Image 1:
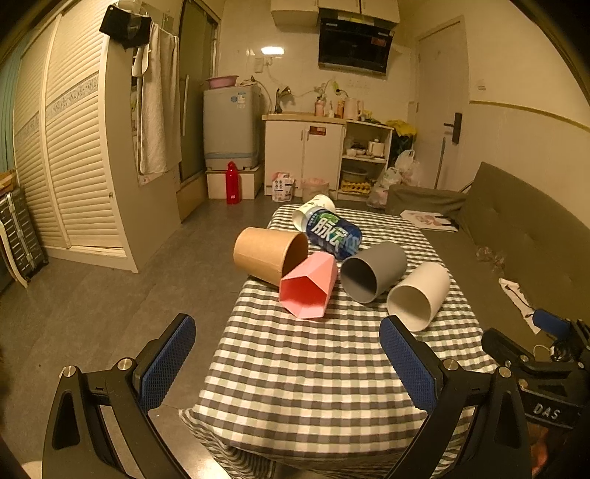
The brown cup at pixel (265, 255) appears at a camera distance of 0.3 metres.
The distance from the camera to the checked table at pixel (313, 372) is 0.2 metres.
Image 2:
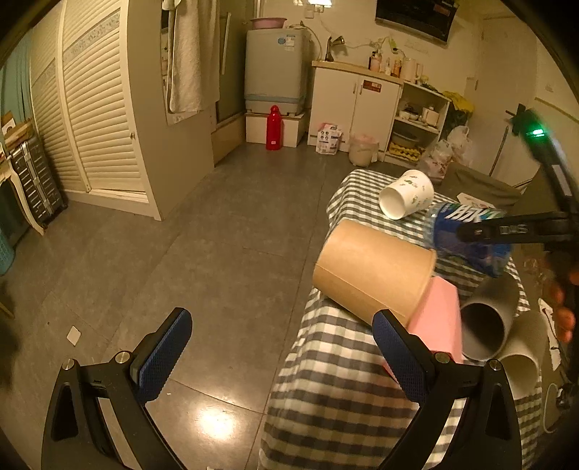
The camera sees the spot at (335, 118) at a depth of 1.6 metres.
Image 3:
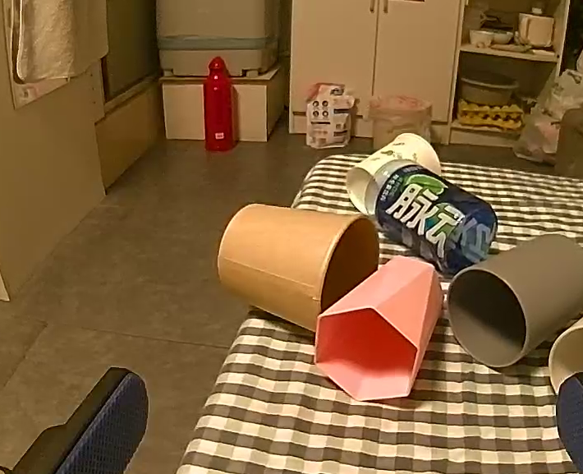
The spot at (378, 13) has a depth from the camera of 1.9 metres.
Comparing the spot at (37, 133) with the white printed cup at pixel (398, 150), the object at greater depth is the spot at (37, 133).
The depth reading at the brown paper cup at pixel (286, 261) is 0.3 metres.
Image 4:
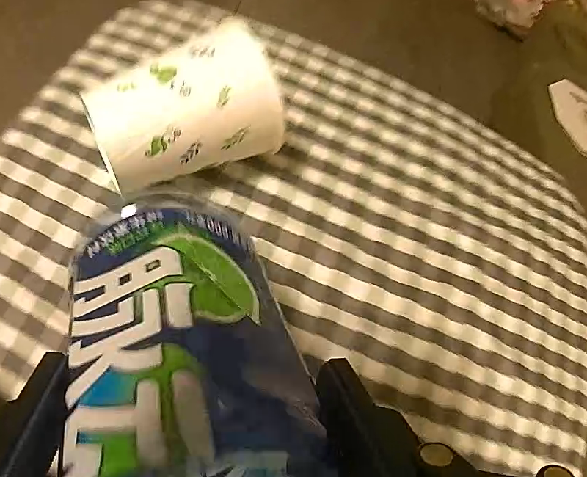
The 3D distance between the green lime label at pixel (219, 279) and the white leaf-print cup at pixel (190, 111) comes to 0.1 metres.
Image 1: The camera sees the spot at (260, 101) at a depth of 1.9 metres.
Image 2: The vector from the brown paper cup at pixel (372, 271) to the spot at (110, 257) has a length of 1.1 metres.
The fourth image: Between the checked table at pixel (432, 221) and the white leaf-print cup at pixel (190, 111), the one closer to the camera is the white leaf-print cup.
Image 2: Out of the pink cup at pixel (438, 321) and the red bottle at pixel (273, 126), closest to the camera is the pink cup.
